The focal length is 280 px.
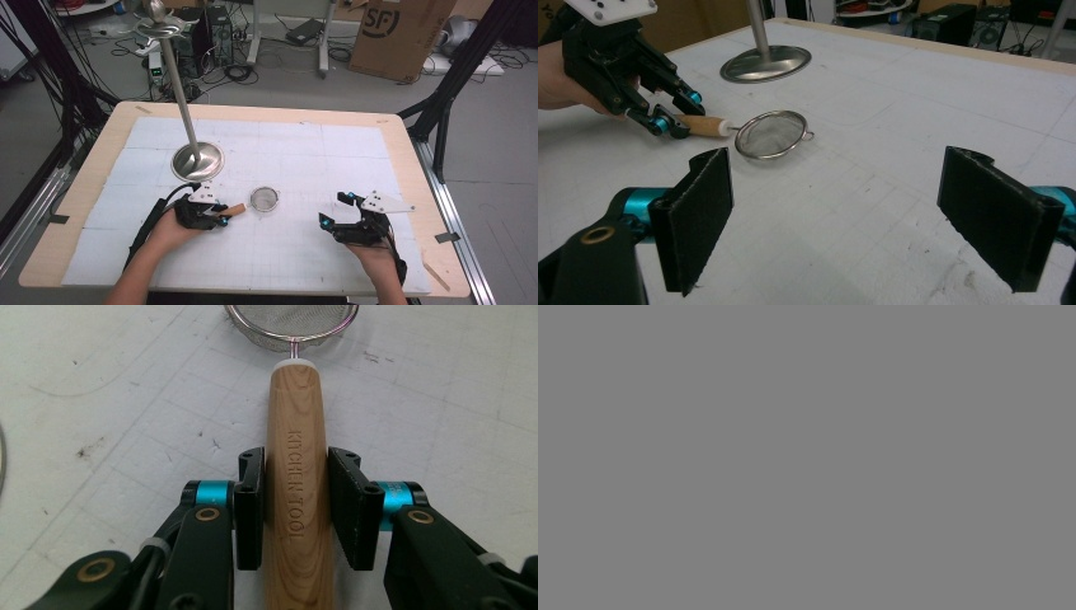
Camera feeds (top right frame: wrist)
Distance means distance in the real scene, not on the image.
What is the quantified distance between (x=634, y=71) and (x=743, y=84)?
135mm

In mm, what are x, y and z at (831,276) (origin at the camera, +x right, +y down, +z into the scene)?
(15, 72, 160)

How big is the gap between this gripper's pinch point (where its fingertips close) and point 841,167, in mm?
122

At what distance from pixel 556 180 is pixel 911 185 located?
0.335 metres

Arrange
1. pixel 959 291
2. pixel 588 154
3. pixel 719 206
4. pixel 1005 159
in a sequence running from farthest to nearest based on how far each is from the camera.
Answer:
pixel 588 154 → pixel 1005 159 → pixel 959 291 → pixel 719 206

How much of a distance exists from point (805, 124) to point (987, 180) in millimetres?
198

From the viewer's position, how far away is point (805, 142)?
26.6 centimetres

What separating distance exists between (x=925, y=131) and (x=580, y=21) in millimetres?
325

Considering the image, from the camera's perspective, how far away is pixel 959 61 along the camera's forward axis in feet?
1.195

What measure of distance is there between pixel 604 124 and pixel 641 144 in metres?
0.095

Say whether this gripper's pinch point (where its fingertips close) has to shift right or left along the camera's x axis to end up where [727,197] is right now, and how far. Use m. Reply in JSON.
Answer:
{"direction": "left", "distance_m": 0.036}

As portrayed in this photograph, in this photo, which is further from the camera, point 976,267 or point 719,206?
point 976,267

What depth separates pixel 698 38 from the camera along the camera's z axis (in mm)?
1787

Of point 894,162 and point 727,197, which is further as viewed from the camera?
point 894,162

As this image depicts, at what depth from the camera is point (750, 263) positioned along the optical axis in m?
0.174

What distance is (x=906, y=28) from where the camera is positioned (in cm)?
254.1

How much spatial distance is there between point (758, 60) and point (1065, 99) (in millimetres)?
386

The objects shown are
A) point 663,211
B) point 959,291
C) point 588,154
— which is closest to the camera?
point 663,211

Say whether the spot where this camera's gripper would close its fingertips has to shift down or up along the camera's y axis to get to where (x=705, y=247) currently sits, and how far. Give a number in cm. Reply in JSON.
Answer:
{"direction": "down", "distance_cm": 2.1}

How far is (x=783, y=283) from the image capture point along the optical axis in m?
0.161

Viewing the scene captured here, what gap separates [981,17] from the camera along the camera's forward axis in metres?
1.494

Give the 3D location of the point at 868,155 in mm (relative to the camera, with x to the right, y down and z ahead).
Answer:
(54, 3, 240)

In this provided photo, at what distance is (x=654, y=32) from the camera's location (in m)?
1.601

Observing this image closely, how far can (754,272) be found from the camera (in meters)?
0.168

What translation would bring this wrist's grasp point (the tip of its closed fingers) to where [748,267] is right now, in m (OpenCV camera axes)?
(-0.045, 0.066, 0.060)

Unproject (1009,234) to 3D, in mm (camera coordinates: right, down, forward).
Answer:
(53, 22, 72)
